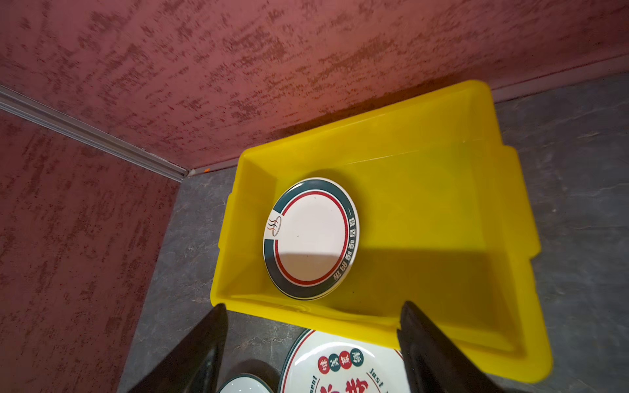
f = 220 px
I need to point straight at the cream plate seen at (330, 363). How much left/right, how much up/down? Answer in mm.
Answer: Right 29 mm, down 241 mm.
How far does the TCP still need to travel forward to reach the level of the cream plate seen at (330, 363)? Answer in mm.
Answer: 105 mm.
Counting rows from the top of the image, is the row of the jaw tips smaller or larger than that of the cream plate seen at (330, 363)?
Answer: Smaller.
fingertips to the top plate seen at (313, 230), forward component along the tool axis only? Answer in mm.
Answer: 240 mm.
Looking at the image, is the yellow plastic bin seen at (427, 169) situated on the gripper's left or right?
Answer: Right.
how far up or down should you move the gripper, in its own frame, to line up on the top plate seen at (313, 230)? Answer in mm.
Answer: Down 132 mm.
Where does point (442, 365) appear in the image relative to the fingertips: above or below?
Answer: Below.
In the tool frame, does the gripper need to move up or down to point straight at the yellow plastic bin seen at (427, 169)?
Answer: Down.
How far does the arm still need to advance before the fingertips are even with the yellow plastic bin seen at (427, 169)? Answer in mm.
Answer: 230 mm.
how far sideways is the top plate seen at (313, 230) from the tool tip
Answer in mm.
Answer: Right 8 mm.
